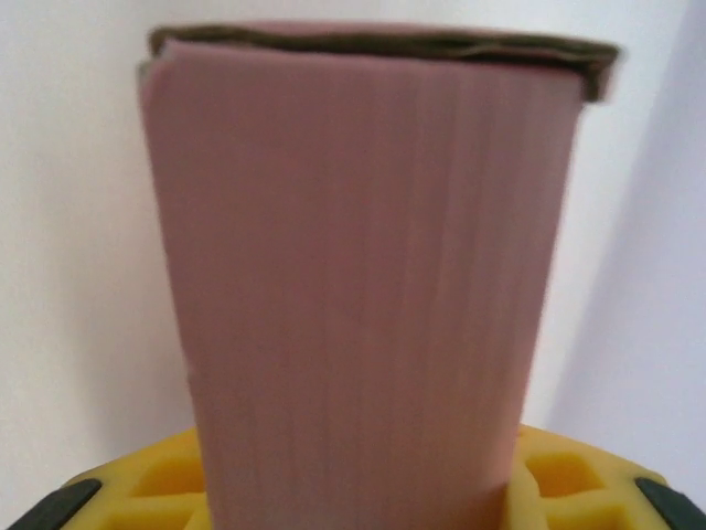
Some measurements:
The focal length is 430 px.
Give a pixel on the paper box, and its distance along the optical axis in mm. If something is missing from the image, reply skip.
[364, 287], 49 millimeters

